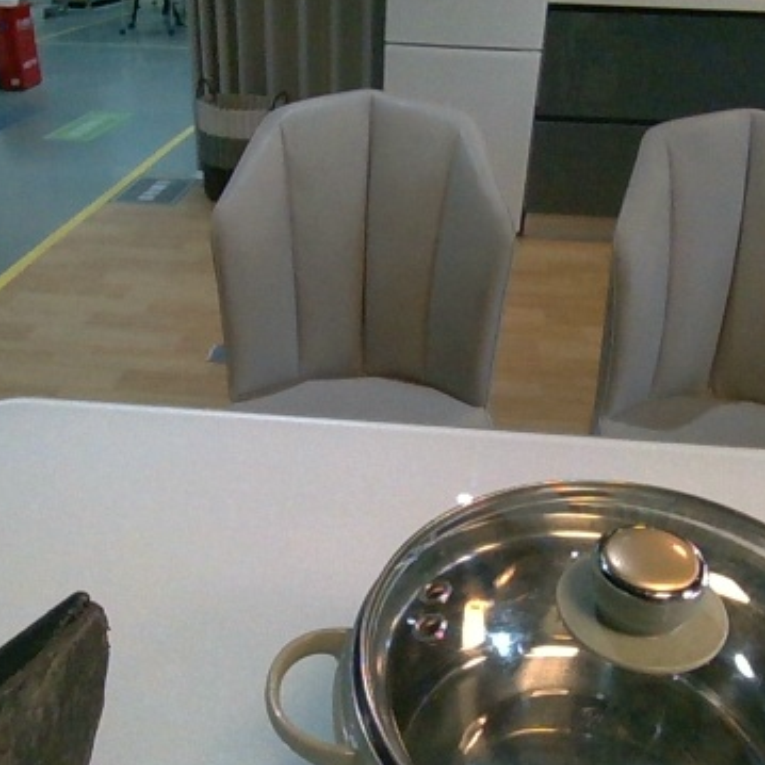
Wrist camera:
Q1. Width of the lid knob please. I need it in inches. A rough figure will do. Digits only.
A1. 2

